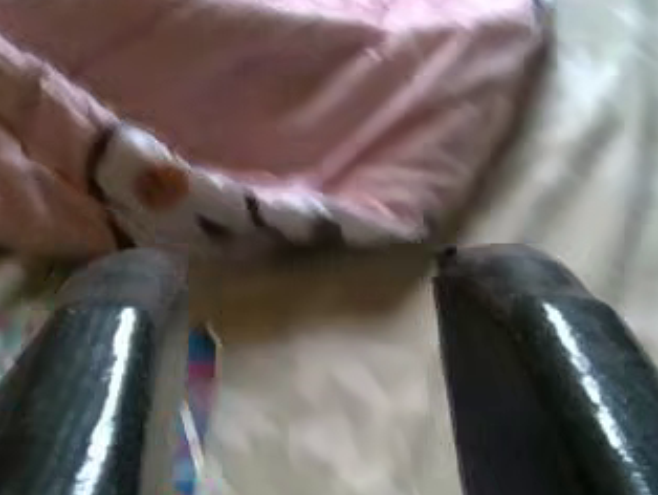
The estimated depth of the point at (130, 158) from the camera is 39.5 centimetres.
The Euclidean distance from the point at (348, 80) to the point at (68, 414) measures 41.8 centimetres.
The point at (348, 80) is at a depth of 46.4 centimetres.
